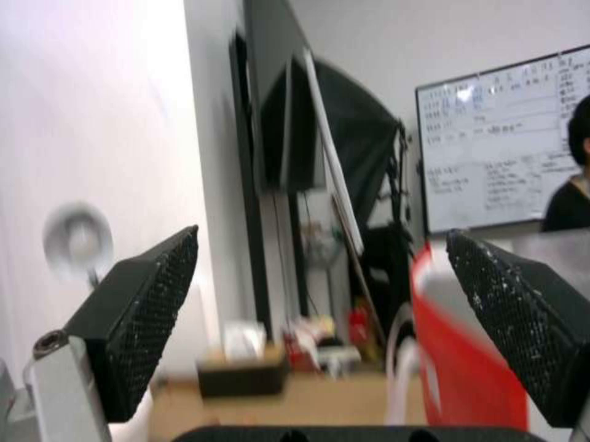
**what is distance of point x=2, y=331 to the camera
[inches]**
42.5 inches

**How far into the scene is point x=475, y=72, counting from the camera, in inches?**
89.2 inches

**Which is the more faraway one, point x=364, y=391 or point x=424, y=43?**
Point x=424, y=43

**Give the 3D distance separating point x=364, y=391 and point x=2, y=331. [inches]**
50.9 inches

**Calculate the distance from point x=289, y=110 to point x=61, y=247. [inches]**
27.2 inches

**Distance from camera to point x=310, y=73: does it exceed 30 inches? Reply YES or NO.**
YES

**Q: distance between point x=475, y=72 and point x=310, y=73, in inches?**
68.6 inches

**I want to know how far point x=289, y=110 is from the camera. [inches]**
39.7 inches

